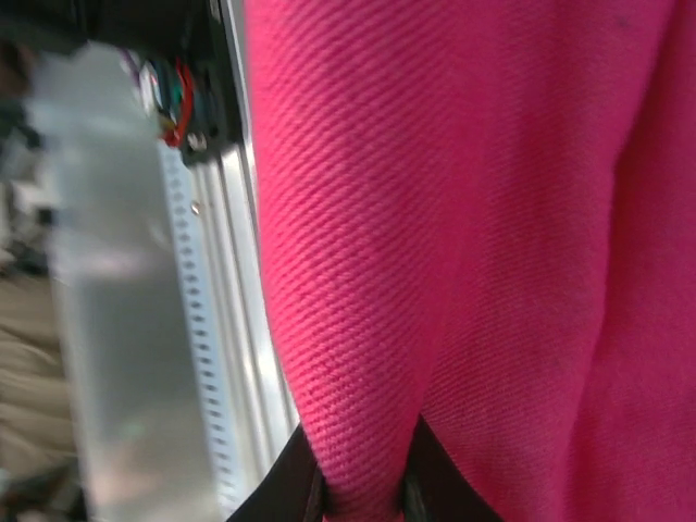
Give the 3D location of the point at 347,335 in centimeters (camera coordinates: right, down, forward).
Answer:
(-0.1, 1.1, 6.4)

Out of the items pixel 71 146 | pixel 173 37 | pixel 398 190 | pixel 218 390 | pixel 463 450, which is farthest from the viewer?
pixel 71 146

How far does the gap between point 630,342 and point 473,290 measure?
64mm

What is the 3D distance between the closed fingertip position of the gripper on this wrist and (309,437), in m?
0.029

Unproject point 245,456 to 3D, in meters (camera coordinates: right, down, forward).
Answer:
(-0.079, 0.142, 0.312)

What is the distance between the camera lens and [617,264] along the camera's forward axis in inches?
5.16

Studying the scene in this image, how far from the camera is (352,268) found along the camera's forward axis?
0.063m

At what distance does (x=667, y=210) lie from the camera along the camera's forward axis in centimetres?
12.5

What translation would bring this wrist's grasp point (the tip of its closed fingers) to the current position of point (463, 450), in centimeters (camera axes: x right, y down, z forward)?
(2.6, 1.3, 1.3)

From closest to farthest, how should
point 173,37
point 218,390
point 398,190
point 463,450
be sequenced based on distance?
point 398,190
point 463,450
point 173,37
point 218,390

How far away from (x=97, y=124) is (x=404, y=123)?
51.7cm

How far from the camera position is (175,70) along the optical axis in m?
0.303

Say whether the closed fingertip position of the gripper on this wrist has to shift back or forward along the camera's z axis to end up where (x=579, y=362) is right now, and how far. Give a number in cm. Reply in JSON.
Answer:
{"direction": "forward", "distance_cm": 2.2}

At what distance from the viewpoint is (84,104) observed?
495 mm

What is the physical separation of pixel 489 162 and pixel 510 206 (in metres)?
0.013

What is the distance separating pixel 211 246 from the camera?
0.317m

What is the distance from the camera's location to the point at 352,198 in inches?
2.42

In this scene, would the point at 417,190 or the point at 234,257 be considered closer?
the point at 417,190

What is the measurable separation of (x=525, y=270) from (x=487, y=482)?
2.21 inches

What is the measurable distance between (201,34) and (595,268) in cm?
28.3

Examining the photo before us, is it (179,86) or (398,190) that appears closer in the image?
(398,190)

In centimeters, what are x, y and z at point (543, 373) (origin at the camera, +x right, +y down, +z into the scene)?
(5.0, 2.9, 11.2)

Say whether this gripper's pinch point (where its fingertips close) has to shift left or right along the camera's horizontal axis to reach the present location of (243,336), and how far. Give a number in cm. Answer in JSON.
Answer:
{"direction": "left", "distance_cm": 7.8}

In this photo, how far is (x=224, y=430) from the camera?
0.330m

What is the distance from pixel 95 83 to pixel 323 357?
0.527 meters

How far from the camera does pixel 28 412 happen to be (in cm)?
82.0

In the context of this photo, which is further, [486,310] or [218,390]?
[218,390]
